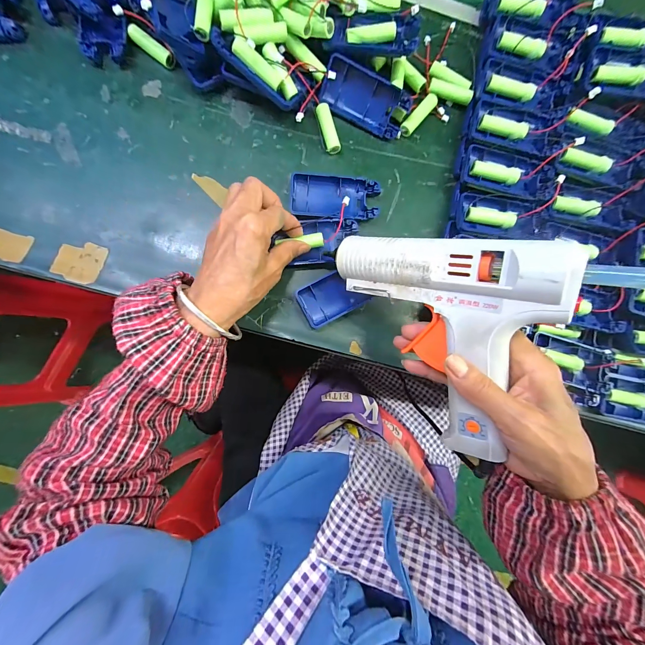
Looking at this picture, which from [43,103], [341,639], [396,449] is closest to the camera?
[341,639]

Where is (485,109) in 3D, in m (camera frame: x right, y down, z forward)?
(0.173, -0.226, 0.316)

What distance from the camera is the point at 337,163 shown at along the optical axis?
1.075 ft

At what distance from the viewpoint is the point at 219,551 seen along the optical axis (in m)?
0.251

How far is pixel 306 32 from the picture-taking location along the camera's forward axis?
0.281 metres

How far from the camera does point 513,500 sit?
22.6 centimetres

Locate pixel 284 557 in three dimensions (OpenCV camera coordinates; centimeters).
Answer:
(-3.2, 19.6, 24.9)

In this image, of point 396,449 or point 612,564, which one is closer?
point 612,564

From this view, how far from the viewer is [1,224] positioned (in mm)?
296

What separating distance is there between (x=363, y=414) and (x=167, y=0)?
570 millimetres

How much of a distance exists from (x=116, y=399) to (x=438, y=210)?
0.360m

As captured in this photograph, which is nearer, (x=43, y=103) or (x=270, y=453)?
(x=43, y=103)

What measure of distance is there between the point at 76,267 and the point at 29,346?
3.463 ft

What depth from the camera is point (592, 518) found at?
194 millimetres

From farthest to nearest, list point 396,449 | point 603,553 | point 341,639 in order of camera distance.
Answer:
point 396,449, point 603,553, point 341,639

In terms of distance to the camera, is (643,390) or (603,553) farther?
(643,390)

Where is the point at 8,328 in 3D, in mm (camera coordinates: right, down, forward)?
(-984, 20, 935)

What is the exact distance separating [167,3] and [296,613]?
19.99 inches

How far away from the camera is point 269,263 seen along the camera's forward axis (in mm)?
252

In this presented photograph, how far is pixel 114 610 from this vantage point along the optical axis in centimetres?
18.3

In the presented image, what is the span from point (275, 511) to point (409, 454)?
0.808 ft

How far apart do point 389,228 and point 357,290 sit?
10.6 cm

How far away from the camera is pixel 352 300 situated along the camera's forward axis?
0.315 meters
